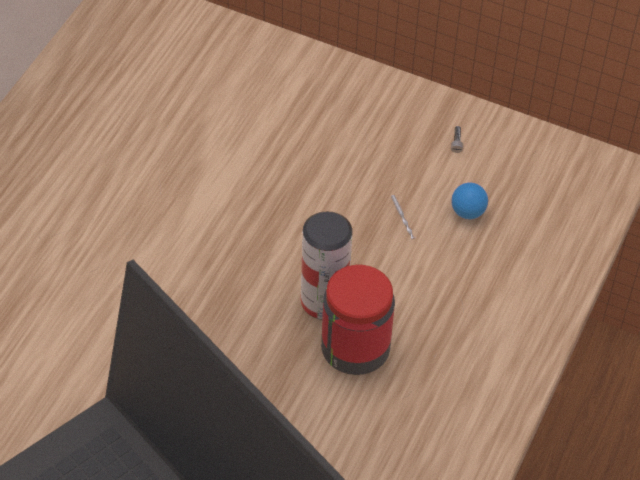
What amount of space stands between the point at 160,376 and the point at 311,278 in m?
0.223

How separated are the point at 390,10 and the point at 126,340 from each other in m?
0.957

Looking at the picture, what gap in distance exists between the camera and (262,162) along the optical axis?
2.017 m

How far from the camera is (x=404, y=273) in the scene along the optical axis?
1.921 metres

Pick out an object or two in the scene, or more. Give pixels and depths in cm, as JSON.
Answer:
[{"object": "jar", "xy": [357, 319], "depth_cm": 175.1}]

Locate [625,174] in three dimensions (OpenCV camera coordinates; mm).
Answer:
(365, -78, 2020)

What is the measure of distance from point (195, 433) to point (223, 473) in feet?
0.162

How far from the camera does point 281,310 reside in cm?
188.5

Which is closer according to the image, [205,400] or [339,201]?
[205,400]

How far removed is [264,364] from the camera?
1840mm

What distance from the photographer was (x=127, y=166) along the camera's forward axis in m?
2.008

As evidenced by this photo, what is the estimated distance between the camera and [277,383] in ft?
5.987

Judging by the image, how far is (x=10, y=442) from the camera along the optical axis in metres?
1.771

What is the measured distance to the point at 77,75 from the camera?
209.7cm

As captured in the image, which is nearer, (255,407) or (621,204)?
(255,407)

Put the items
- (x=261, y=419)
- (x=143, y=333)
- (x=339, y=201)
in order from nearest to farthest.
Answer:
(x=261, y=419), (x=143, y=333), (x=339, y=201)

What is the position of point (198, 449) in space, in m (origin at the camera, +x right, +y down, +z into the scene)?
(-0.121, 0.209, 1.683)

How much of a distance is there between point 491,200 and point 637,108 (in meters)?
0.529
